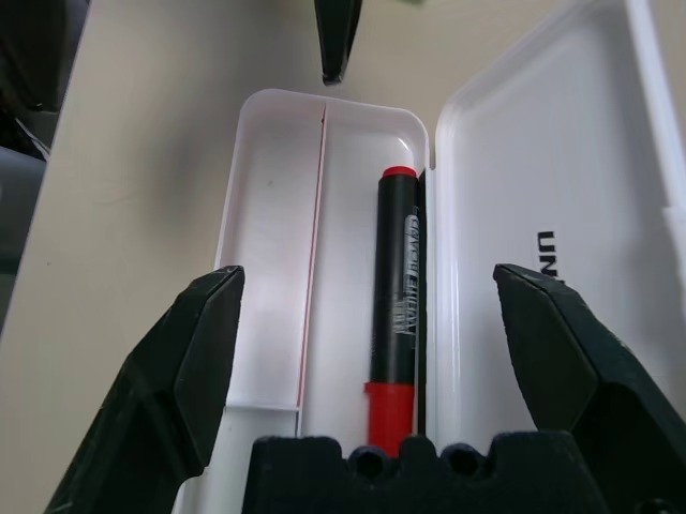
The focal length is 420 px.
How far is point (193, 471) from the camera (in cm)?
8.3
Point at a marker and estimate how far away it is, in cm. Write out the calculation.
Position in the image: (394, 311)
Edge pixels: (373, 310), (417, 311)
Size in the image = √((417 − 373)² + (311 − 310)²) = 44 px
True size ≈ 1.7 cm
Distance = focal length × true size ÷ size in the image = 420 × 1.7 ÷ 44 = 16.2 cm
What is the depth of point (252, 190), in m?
0.183
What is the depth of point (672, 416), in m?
0.069
